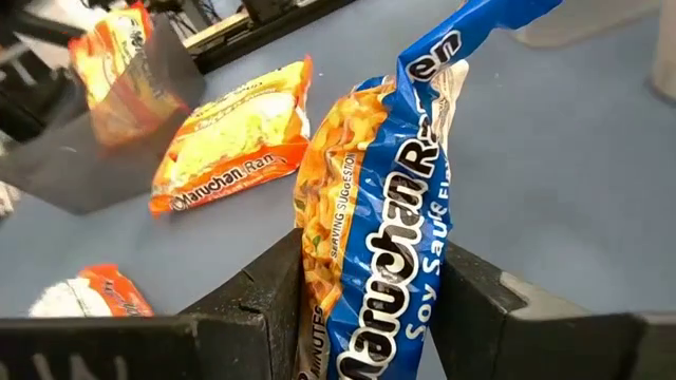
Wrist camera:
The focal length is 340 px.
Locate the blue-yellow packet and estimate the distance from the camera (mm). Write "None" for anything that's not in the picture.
(376,228), 81 mm
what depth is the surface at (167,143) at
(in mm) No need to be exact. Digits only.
300
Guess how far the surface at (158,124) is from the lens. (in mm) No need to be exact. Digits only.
297
